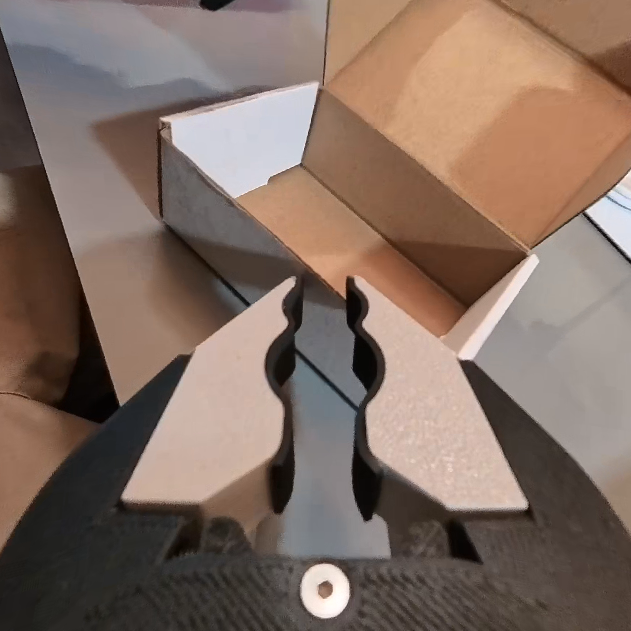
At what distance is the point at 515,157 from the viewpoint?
212 millimetres

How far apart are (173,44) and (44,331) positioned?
0.224 metres

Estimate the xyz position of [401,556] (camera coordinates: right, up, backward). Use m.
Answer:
(0.012, -0.033, -0.055)

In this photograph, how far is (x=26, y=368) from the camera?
0.814 feet

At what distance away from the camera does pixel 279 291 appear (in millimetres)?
120

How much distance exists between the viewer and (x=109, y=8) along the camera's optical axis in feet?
0.981

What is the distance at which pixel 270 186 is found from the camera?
0.239 meters

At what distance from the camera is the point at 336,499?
16.4 centimetres

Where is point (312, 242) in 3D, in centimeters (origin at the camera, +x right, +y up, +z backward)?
(-0.1, 4.1, -22.6)

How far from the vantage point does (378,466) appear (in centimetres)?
7.0

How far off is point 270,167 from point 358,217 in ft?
0.199

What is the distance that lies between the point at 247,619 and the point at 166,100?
0.293m

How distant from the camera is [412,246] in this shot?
9.24 inches

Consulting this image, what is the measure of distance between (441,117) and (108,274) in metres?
0.192

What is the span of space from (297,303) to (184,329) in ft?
0.274

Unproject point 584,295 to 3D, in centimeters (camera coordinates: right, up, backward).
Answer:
(19.2, 1.4, -28.0)

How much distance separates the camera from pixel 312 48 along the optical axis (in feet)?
1.164
